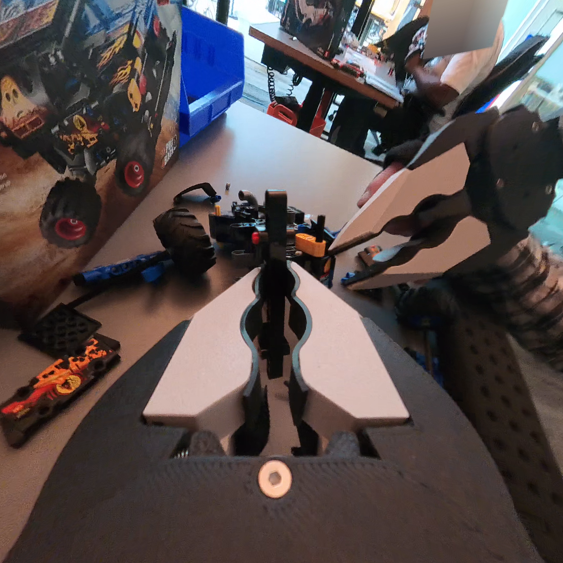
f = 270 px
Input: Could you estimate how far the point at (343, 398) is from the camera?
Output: 6.6 cm
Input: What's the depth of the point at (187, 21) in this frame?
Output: 41.5 cm
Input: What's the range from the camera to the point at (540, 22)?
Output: 310.5 cm
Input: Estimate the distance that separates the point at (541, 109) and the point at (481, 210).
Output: 449.0 cm
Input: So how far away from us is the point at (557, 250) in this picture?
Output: 259.4 cm
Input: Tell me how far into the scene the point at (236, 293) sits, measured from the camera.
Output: 10.8 cm
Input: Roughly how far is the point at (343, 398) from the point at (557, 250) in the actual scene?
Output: 364.3 cm
